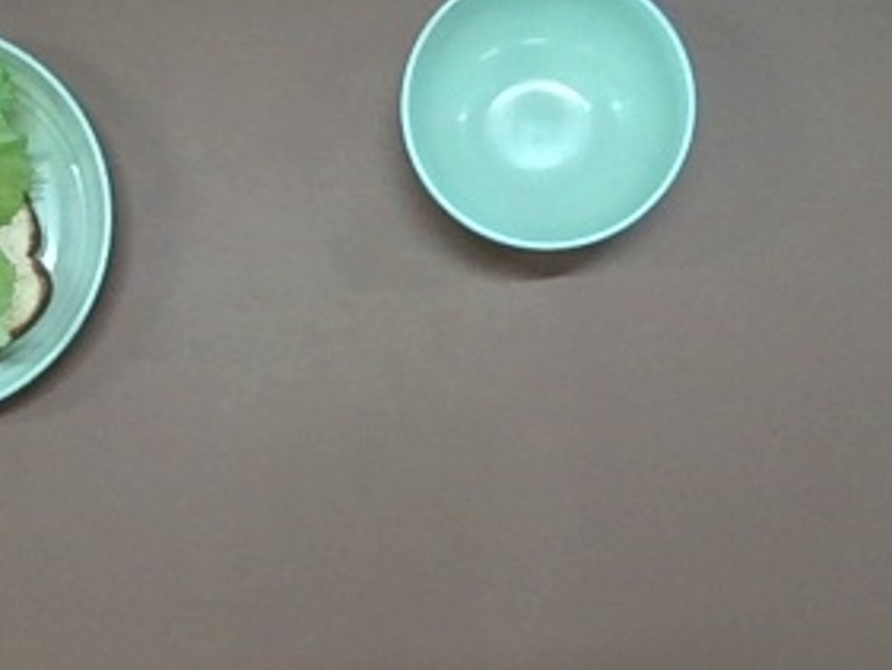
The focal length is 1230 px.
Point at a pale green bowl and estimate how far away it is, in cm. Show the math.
Pixel: (547, 87)
Edges: (401, 106), (693, 106)
Size in pixels = 693 - 401 = 292 px
Actual size ≈ 13.5 cm
Depth = focal length × actual size / size in pixels = 1230 × 13.5 / 292 = 56.9 cm
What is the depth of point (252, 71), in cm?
62.6
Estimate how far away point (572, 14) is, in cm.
58.7
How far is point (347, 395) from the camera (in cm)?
61.8
